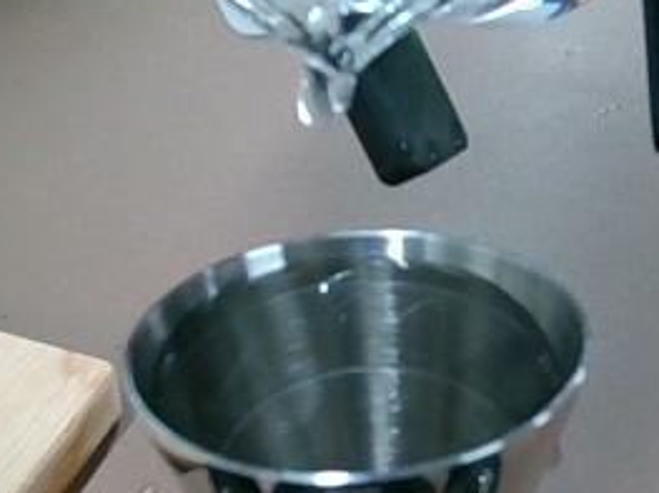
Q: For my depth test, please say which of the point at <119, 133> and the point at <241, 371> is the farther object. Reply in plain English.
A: The farther one is the point at <119, 133>.
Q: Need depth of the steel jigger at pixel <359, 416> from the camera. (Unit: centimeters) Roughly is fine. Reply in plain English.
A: It's 12 cm away.
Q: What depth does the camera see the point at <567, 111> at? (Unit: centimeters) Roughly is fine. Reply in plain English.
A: Looks like 41 cm.
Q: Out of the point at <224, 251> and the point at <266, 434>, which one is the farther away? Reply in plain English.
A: The point at <224, 251>.
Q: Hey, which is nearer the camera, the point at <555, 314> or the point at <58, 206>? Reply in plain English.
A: Going with the point at <555, 314>.
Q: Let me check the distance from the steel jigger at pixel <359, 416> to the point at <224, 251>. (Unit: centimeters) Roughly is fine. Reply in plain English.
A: My estimate is 21 cm.
